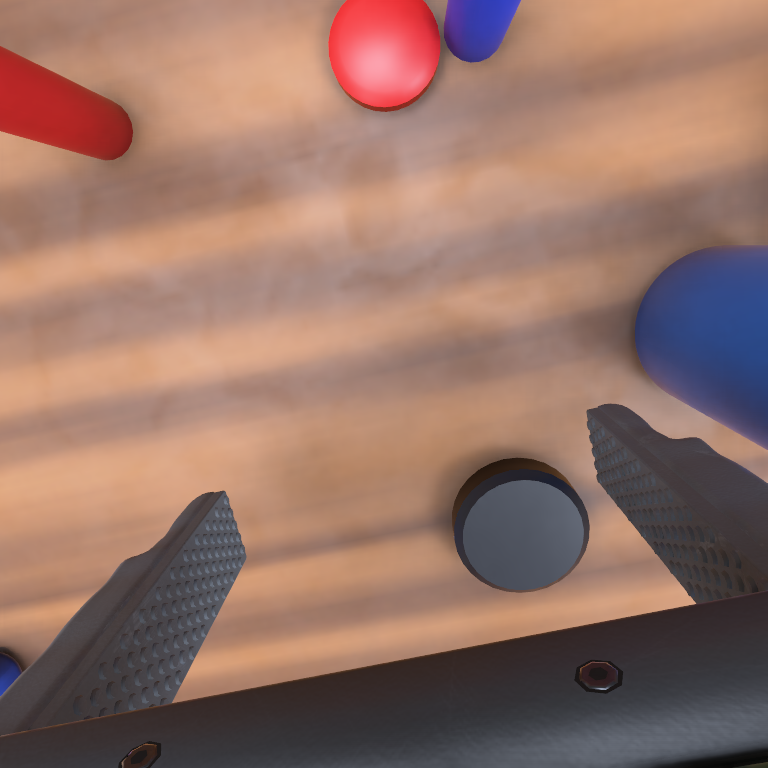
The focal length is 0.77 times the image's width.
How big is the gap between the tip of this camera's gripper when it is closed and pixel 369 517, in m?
0.059

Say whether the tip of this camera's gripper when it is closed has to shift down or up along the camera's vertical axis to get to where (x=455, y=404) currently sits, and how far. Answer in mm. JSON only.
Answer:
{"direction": "up", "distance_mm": 24}

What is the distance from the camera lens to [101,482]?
0.238 m

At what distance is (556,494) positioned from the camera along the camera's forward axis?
0.215 m

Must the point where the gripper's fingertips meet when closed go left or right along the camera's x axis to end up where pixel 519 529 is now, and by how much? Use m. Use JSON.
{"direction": "right", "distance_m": 0.042}

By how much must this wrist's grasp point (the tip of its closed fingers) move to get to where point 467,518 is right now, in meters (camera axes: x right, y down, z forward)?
(0.023, 0.018, 0.036)

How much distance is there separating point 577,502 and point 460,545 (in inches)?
1.79

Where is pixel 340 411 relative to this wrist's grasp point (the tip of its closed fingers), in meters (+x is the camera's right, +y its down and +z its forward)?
(-0.024, -0.021, 0.044)

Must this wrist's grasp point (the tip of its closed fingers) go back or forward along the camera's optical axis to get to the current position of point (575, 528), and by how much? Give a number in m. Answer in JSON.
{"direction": "forward", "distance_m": 0.035}

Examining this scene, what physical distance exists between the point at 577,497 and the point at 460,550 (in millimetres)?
47

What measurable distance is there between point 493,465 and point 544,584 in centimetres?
4.8

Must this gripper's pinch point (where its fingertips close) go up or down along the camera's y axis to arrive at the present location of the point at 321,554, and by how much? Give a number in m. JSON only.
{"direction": "down", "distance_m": 0.037}

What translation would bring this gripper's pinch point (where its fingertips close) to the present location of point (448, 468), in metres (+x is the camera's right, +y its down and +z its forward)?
(0.017, 0.001, 0.048)

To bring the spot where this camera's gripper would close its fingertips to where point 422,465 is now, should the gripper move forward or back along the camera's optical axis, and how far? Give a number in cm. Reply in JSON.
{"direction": "forward", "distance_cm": 4.8}

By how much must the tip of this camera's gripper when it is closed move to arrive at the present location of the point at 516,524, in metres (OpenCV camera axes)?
(0.041, 0.020, 0.036)

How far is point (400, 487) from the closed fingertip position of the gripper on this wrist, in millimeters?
51

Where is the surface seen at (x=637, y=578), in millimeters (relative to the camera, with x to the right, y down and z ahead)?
(101, 77, 238)

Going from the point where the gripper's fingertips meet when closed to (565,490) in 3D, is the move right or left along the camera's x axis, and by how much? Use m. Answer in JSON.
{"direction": "right", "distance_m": 0.058}

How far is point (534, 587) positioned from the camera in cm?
22.4

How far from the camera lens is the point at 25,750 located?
7.2 cm
